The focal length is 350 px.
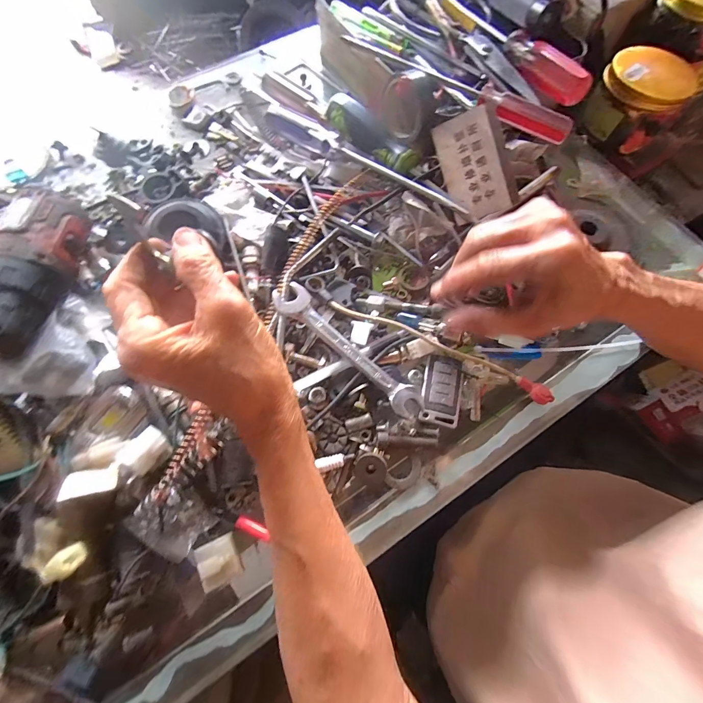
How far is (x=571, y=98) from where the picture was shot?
1.060 feet

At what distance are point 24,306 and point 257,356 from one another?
190 mm

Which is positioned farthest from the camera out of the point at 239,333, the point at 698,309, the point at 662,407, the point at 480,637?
the point at 662,407

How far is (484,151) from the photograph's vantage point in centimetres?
30.6

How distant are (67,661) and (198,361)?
227 mm

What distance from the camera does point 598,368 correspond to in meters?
0.320

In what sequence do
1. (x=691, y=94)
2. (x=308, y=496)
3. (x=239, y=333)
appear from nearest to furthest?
1. (x=239, y=333)
2. (x=308, y=496)
3. (x=691, y=94)

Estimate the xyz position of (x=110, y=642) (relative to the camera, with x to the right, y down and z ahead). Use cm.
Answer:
(-15.5, 18.7, 22.7)

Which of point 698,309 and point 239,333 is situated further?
point 698,309

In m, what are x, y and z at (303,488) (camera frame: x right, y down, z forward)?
(-0.028, 0.081, 0.210)

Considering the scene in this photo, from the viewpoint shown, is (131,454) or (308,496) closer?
(308,496)

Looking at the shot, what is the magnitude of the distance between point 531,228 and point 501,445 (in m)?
0.168

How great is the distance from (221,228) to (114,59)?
2584 mm

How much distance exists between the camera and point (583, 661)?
8.51 inches

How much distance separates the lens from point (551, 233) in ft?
0.688

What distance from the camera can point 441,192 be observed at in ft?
1.045

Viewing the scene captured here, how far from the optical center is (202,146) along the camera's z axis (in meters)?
0.393

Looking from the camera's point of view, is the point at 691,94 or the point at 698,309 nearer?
the point at 698,309

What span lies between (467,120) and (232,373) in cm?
29.4

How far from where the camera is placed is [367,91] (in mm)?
389

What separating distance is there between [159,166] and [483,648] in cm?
54.4

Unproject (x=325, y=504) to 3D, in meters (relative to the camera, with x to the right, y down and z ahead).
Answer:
(-0.017, 0.096, 0.223)

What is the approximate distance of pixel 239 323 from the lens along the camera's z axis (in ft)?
0.618
